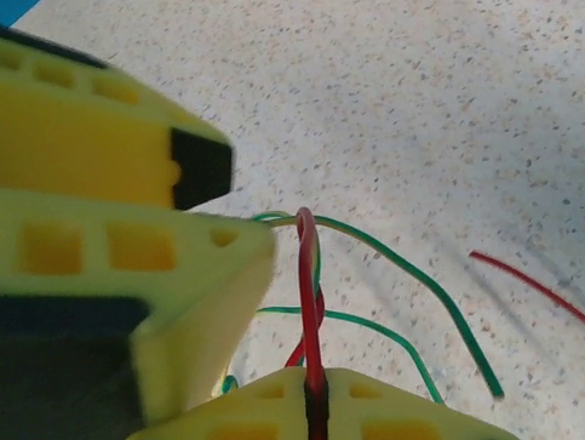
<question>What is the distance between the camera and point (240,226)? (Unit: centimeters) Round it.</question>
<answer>roughly 8 cm</answer>
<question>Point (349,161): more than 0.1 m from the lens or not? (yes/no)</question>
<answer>yes</answer>
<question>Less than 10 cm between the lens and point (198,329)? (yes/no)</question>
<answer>yes</answer>
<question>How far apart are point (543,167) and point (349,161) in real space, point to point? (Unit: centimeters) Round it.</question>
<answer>roughly 10 cm</answer>
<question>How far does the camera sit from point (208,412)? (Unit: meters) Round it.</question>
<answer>roughly 0.07 m</answer>
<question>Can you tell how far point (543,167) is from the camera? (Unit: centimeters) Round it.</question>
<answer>roughly 22 cm</answer>
